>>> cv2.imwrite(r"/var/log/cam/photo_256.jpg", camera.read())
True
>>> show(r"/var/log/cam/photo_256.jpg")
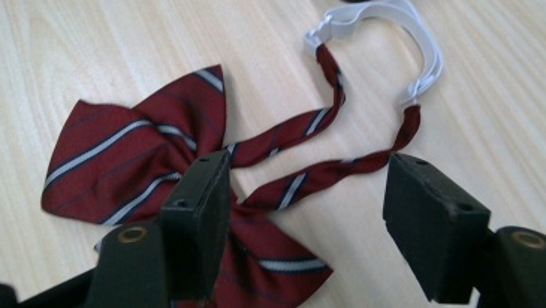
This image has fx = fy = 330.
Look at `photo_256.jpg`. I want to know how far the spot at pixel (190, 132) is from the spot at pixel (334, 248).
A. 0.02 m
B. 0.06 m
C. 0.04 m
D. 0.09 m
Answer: D.
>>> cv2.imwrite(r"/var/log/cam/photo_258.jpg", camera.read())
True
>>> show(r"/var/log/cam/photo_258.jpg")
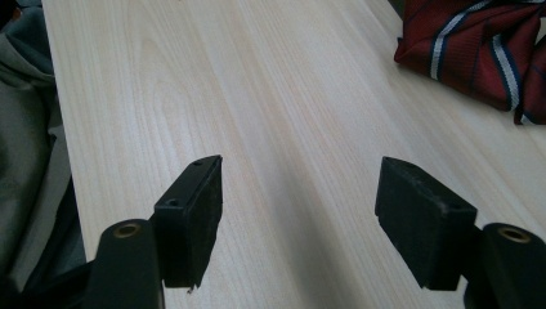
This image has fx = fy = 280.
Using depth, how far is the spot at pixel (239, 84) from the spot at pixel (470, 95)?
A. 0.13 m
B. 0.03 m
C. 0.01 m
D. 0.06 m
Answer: A.
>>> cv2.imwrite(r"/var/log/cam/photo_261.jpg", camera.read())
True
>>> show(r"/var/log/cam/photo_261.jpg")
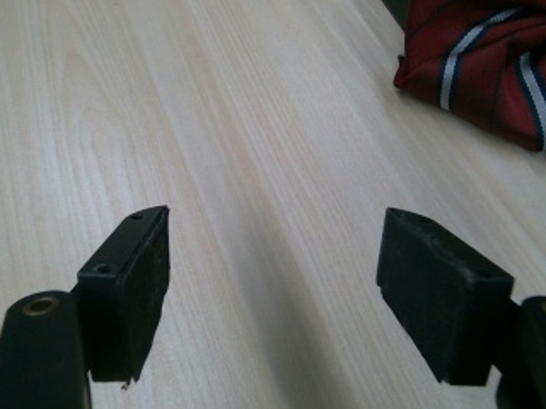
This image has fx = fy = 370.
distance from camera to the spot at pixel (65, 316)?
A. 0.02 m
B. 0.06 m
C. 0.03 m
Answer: B.
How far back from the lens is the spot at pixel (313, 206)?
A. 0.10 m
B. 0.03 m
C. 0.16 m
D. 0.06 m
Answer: C.
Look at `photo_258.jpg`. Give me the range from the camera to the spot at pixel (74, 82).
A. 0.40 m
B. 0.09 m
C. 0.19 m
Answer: C.
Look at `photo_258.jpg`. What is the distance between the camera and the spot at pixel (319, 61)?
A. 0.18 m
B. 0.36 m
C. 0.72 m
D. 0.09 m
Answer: A.
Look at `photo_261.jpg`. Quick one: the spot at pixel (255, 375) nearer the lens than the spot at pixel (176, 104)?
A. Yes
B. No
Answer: A.
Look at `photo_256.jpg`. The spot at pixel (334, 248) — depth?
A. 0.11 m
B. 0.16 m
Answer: B.
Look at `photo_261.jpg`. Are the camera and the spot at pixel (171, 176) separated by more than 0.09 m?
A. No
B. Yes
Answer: B.
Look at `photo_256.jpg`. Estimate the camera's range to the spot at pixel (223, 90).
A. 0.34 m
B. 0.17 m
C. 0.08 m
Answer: B.
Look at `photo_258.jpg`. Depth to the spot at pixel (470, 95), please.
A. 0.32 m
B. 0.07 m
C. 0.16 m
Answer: C.
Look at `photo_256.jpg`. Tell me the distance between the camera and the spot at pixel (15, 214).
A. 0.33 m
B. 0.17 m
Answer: B.
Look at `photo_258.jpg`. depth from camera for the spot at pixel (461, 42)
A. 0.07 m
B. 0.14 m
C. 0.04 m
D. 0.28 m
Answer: B.
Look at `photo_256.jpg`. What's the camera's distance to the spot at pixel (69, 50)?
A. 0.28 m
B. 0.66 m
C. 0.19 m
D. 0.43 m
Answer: C.
